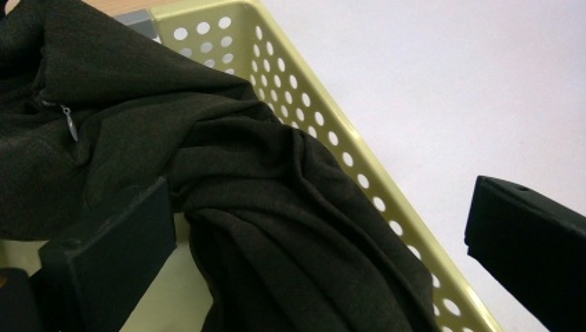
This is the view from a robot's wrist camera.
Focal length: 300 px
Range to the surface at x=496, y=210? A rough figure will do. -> 0.08 meters
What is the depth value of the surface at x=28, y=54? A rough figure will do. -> 0.15 meters
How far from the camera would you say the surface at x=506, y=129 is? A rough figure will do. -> 0.30 meters
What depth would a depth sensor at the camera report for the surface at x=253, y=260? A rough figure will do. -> 0.13 meters
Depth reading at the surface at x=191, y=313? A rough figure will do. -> 0.19 meters
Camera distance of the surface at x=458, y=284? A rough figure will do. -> 0.14 meters
